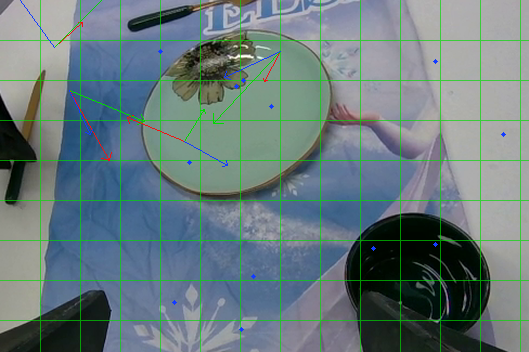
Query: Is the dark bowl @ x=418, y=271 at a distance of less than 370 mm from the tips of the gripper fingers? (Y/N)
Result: Y
